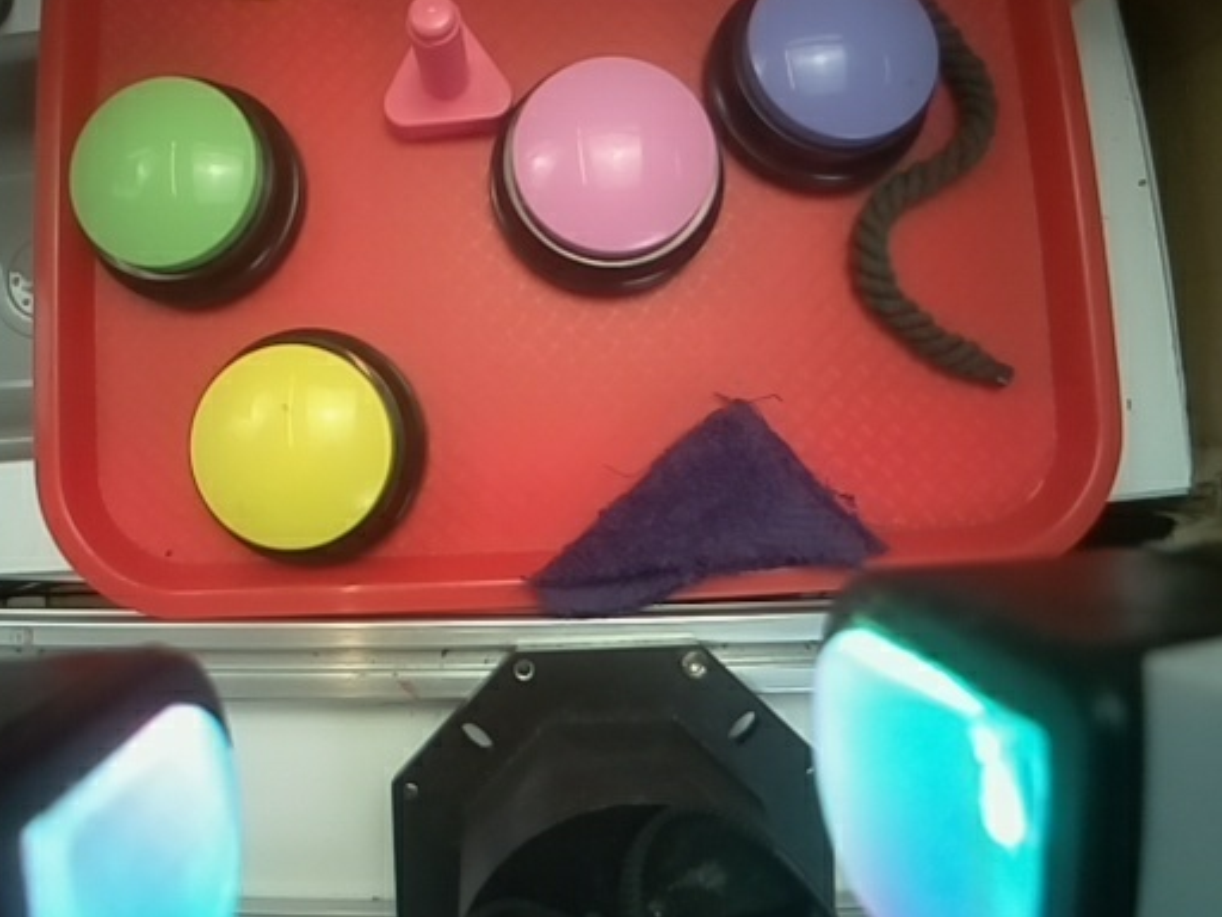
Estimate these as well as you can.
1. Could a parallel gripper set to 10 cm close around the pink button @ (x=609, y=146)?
yes
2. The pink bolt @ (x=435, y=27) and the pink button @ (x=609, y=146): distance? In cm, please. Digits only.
6.9
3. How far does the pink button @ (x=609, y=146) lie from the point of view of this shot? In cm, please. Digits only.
26.8
